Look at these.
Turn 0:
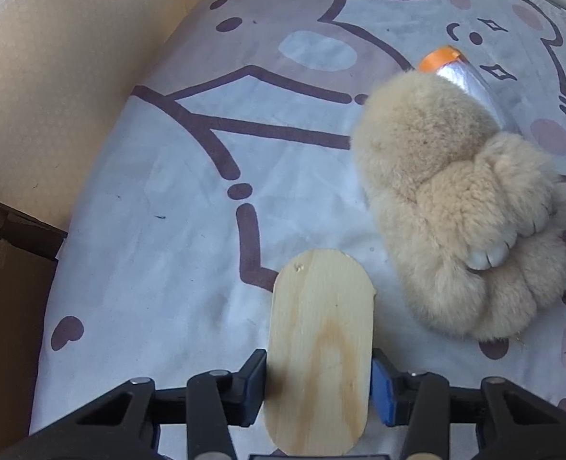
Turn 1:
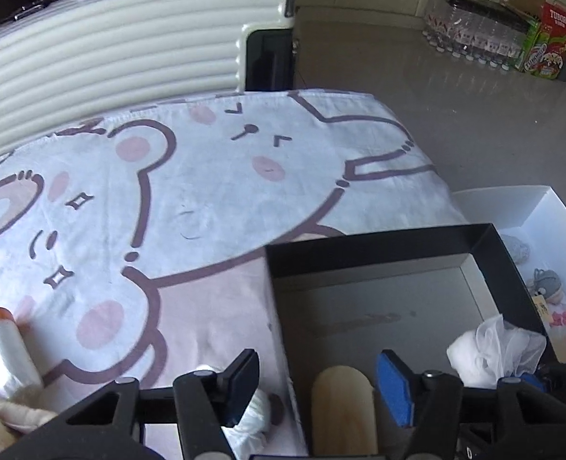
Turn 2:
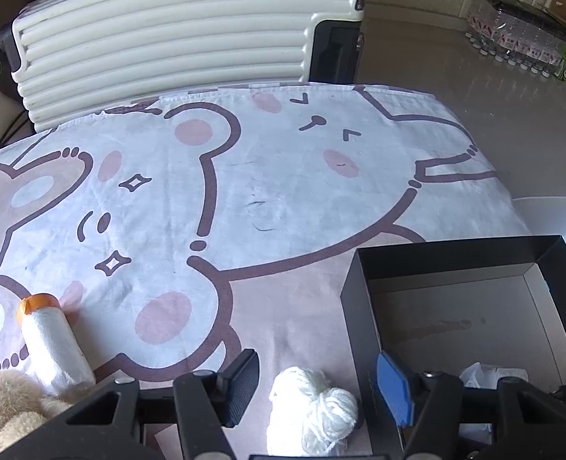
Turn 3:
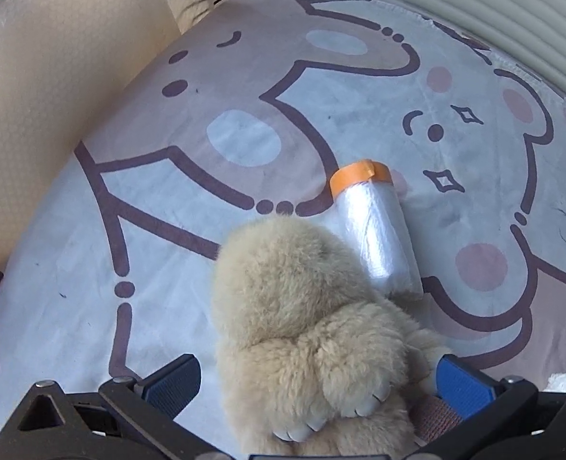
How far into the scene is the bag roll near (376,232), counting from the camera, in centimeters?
21 cm

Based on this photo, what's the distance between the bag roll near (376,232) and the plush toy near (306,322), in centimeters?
8 cm

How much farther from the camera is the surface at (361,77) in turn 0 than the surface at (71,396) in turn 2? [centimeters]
5 cm

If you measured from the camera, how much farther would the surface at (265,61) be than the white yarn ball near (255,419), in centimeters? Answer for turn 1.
27 cm

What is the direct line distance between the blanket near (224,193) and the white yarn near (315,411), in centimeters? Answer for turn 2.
23 cm

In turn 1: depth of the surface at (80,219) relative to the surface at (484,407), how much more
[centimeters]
27 cm

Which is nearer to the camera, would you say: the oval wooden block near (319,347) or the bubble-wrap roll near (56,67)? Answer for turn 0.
the oval wooden block

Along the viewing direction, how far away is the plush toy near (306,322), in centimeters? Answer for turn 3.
15 cm

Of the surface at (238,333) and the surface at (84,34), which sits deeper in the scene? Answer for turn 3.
the surface at (84,34)

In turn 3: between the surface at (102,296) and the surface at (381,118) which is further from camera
the surface at (381,118)

